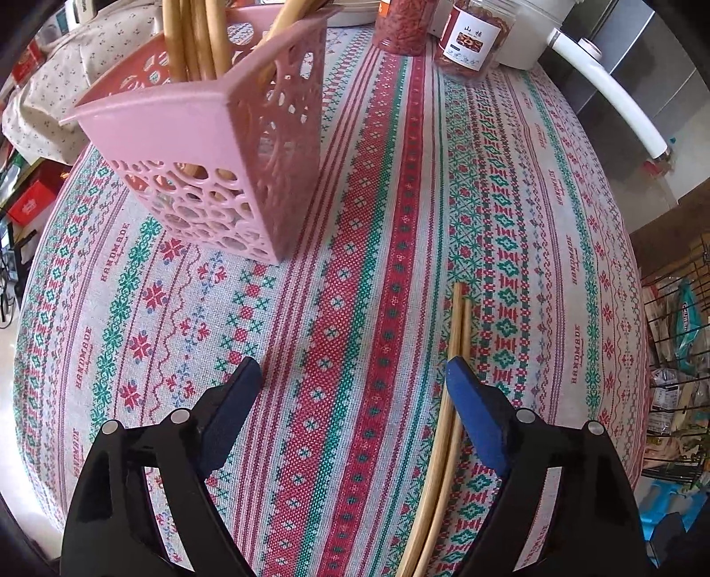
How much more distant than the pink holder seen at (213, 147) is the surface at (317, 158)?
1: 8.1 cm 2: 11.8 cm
1
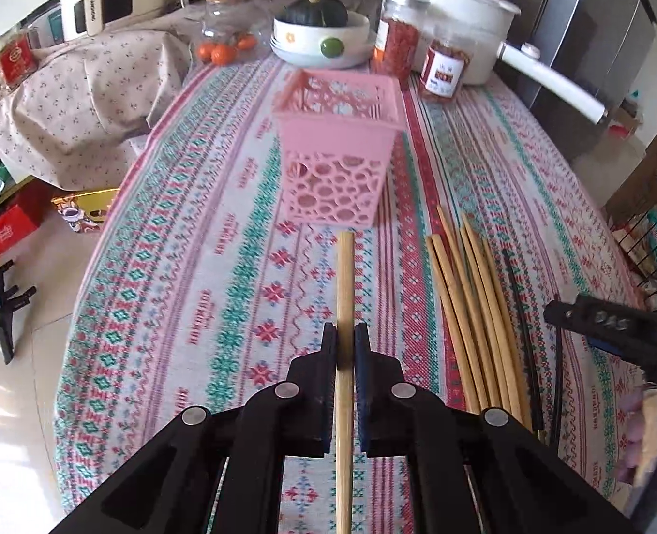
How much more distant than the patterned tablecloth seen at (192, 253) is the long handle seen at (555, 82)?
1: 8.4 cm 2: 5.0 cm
1
